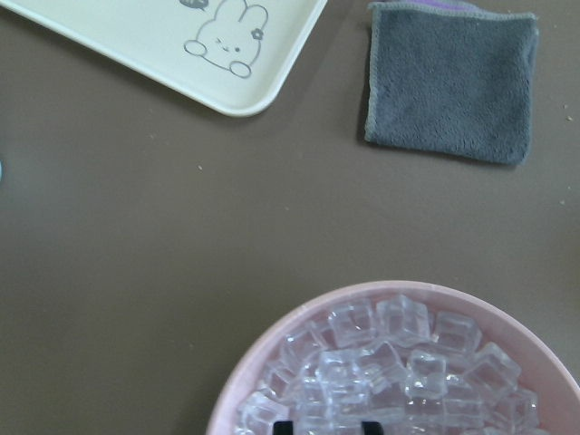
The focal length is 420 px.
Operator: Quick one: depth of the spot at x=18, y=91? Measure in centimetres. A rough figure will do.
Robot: about 34 cm
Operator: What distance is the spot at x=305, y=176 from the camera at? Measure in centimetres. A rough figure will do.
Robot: about 32 cm
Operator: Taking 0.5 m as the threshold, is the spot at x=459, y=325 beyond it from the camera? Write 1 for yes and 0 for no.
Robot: 0
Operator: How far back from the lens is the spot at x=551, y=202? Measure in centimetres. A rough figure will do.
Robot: about 32 cm
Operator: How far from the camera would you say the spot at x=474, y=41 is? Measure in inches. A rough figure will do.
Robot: about 13 in
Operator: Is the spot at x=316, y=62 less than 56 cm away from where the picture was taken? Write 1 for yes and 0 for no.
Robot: 1
